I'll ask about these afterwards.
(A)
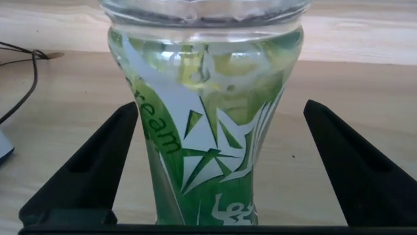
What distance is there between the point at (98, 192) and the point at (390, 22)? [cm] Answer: 55 centimeters
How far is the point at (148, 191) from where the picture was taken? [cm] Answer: 21 centimeters
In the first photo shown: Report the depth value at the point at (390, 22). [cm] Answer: 41 centimeters
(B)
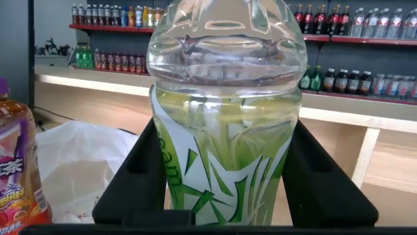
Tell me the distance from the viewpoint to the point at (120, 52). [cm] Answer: 217 centimeters
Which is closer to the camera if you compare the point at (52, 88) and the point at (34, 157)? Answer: the point at (34, 157)
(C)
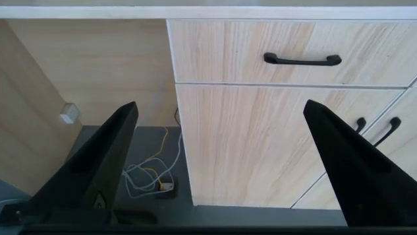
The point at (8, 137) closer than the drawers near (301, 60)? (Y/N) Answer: N
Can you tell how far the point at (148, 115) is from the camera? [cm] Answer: 137 centimeters
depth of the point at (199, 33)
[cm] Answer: 37 centimeters
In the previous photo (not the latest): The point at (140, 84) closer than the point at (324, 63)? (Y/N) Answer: Y
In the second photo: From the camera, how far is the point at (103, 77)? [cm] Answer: 59 centimeters
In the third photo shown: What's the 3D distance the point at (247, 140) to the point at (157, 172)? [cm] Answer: 86 centimeters
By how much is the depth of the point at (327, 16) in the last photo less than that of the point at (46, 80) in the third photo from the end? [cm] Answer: 8 centimeters
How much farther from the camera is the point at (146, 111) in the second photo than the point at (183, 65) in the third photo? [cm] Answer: 22 centimeters
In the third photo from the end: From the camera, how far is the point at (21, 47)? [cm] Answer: 59 centimeters
